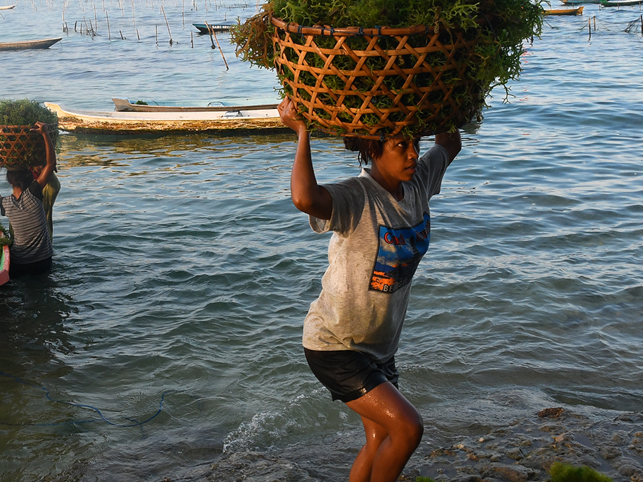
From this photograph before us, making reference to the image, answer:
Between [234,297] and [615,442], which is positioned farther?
[234,297]

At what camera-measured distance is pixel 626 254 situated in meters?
8.27

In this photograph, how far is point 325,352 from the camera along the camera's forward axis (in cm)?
312

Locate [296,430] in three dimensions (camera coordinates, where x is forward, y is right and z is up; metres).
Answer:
(5.12, -0.18, -1.28)

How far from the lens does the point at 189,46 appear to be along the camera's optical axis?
4249cm

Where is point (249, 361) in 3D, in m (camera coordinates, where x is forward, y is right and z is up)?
(6.28, -0.61, -1.01)

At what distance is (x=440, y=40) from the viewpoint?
2605 mm

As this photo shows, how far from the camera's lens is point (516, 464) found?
4232 mm

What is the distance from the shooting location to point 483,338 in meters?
6.50

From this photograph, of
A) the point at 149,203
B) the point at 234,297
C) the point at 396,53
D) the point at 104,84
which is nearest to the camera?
the point at 396,53

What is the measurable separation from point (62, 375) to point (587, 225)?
6.48 meters

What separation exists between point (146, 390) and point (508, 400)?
108 inches

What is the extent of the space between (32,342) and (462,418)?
12.8ft

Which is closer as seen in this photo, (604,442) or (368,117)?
(368,117)

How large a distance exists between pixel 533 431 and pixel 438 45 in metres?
2.98

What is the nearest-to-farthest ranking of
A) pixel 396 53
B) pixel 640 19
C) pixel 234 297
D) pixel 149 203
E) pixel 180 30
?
pixel 396 53 < pixel 234 297 < pixel 149 203 < pixel 640 19 < pixel 180 30

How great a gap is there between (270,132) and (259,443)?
1226cm

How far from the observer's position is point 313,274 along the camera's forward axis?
823cm

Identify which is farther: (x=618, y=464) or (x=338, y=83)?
(x=618, y=464)

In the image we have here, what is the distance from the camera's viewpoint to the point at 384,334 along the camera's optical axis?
3.17 m

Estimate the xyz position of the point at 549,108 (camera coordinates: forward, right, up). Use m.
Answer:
(18.79, 5.75, 3.36)

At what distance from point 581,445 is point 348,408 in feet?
5.41

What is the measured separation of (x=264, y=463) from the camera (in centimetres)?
455
